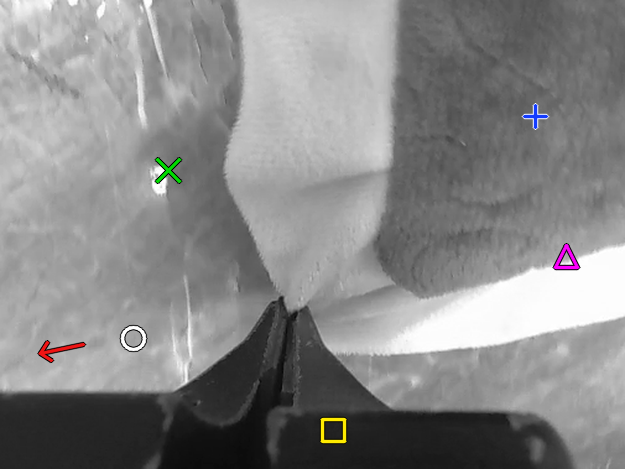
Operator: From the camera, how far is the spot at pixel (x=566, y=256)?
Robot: approx. 5.8 inches
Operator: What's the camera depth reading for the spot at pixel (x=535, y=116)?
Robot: approx. 5.3 inches
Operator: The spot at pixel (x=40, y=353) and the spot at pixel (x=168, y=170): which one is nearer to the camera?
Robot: the spot at pixel (x=168, y=170)
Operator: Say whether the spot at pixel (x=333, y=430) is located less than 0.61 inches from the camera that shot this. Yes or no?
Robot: no
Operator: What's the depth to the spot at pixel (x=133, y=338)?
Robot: approx. 6.5 inches
